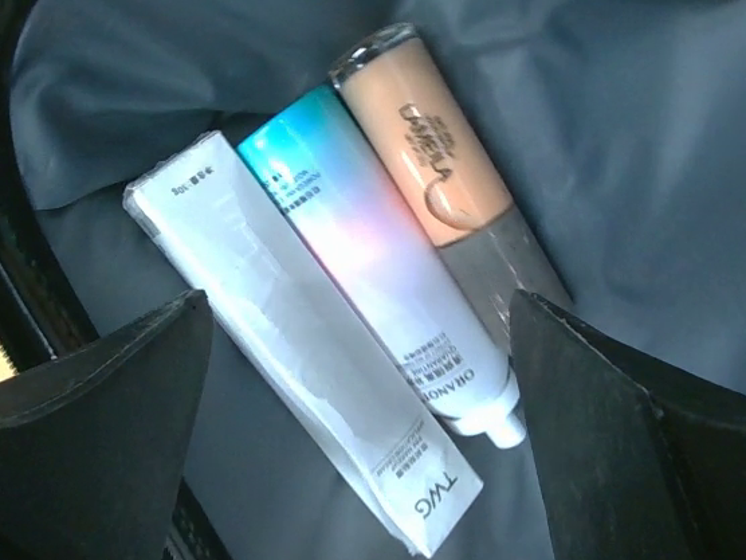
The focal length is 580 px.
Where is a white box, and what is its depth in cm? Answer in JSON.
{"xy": [293, 349], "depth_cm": 18.9}
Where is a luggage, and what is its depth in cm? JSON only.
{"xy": [655, 161], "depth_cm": 19.1}
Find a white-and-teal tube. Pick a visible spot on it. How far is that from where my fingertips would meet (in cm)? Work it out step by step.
Where the fingertips would meet: at (336, 308), depth ≈ 14.9 cm
White-and-teal tube: at (373, 282), depth ≈ 19.7 cm
Ahead = object depth - fingertip depth = 19.7 - 14.9 = 4.8 cm
Right of the fingertips ≈ 1.1 cm
Down from the fingertips ≈ -0.3 cm
Total distance = √(ahead² + right² + down²) = √(4.8² + 1.1² + (-0.3)²) = 4.9 cm
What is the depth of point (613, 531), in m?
0.089
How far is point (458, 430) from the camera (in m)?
0.218
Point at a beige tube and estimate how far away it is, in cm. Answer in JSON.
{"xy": [427, 161], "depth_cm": 18.5}
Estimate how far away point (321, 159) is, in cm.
18.8
